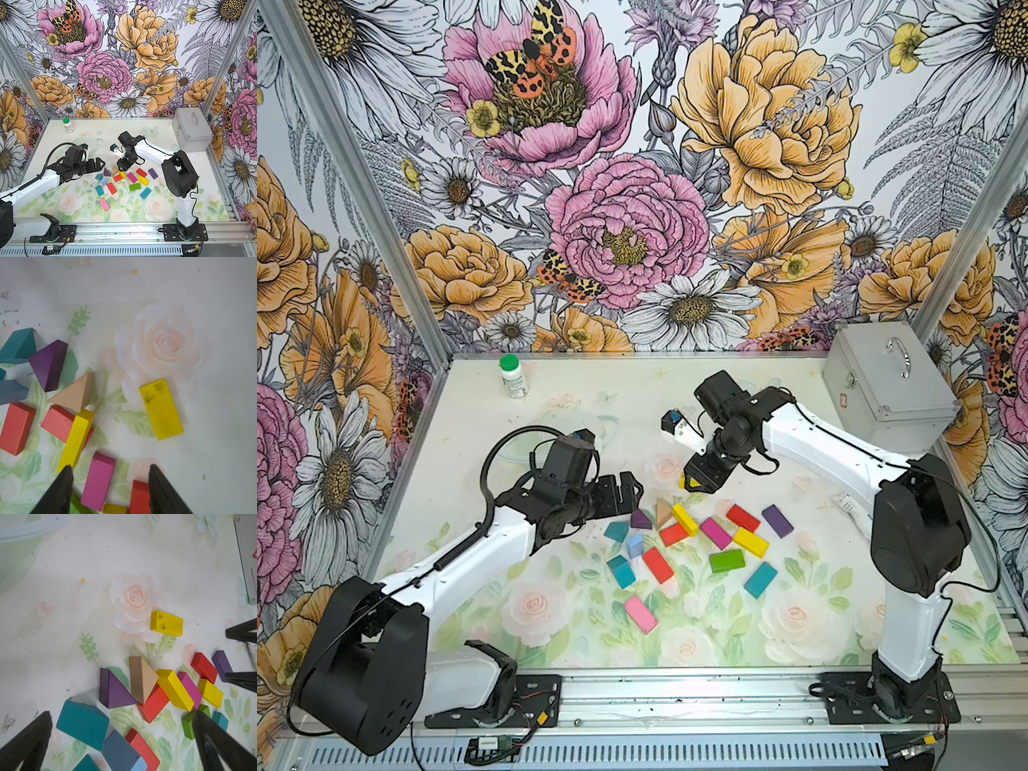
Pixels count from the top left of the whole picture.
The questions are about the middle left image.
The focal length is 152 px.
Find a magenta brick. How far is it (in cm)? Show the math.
Position in the image: (99, 480)
Opposite edges: (86, 478), (109, 485)
Apparent span = sqrt((109 - 86)^2 + (485 - 478)^2) = 24 px
True span: about 2.9 cm
Distance = focal length * true span / apparent span = 152 * 2.9 / 24 = 18.4 cm
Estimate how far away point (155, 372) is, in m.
0.182
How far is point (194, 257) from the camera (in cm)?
16.8
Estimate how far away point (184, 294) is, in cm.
17.2
